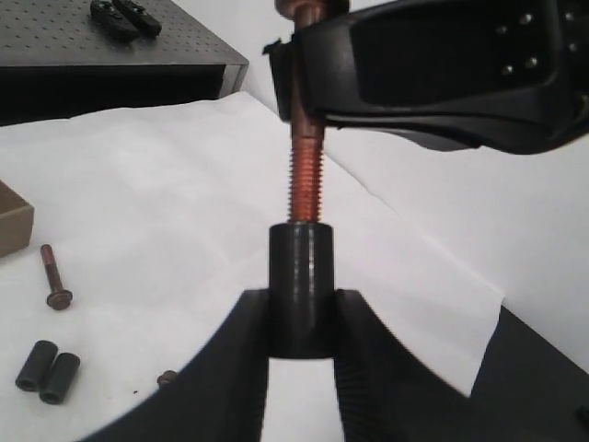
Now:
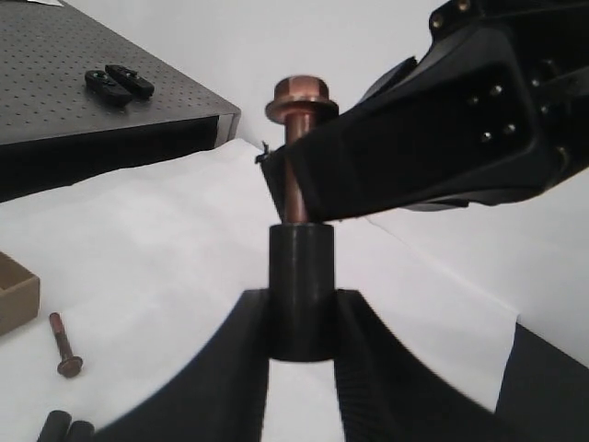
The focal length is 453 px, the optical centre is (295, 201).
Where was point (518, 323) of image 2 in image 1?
[503, 306]
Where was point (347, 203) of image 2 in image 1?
moved
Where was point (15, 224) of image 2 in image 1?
[9, 150]
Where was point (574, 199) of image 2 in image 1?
[577, 188]
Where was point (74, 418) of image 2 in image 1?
[60, 350]
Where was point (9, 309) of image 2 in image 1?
[0, 235]
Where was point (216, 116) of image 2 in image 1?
[223, 65]
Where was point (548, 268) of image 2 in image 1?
[540, 254]
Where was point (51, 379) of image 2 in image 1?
[39, 309]
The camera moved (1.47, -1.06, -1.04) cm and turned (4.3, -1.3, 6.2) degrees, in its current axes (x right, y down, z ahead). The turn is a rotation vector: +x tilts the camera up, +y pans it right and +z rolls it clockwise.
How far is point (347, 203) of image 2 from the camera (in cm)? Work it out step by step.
Match in image 1: it moved, so can't triangulate
Estimated depth ≈ 12.6 cm
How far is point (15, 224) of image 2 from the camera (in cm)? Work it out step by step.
Match in image 1: (9, 150)
Lens distortion: small
Without the rotation = (9, 150) rotated by (-4.3, 1.3, -6.2) degrees = (22, 215)
Shift in y = 215 - 224 = -9 px, too small to triangulate
Estimated depth ≈ 54.1 cm
